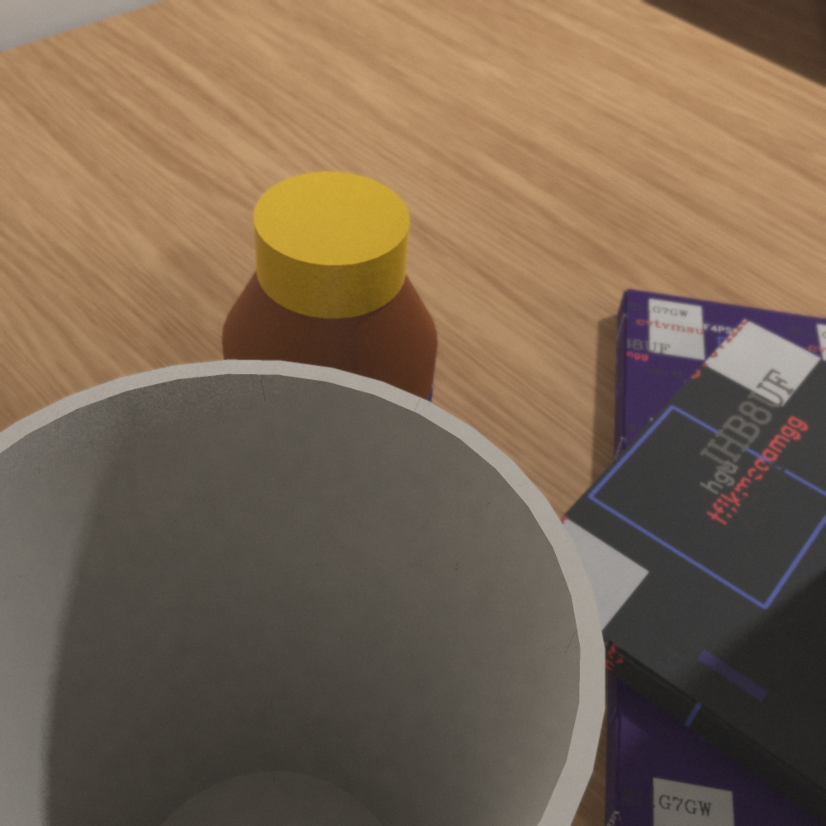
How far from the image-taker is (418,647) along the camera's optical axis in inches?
6.86

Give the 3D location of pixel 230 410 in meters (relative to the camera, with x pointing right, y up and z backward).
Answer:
(-0.028, 0.000, -0.154)

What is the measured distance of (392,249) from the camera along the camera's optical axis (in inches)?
7.46

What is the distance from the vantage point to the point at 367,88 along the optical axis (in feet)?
1.395

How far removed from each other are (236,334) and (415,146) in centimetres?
21.3

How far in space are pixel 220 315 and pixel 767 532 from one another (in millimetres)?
177

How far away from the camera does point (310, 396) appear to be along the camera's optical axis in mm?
152

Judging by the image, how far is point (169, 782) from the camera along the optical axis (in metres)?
0.206

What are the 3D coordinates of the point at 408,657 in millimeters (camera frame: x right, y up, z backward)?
(-1, -43, -178)

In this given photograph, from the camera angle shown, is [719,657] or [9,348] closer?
[719,657]

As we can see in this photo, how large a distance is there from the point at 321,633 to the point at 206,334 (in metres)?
0.153

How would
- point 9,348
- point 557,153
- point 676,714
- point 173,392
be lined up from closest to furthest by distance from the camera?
1. point 173,392
2. point 676,714
3. point 9,348
4. point 557,153

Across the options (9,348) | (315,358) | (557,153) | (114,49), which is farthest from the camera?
(114,49)

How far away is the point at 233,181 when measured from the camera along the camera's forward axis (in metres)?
0.374

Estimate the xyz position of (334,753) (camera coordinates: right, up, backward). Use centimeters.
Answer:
(-1.6, -7.1, -21.1)

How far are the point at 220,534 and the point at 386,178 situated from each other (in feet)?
0.782

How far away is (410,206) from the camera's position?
37.0 centimetres

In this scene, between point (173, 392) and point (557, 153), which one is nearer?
point (173, 392)

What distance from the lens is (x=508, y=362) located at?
31.8 cm

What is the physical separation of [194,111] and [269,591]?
27.7 centimetres

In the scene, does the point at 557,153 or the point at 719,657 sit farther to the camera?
the point at 557,153

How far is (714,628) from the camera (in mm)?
232

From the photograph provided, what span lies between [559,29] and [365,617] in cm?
37.3
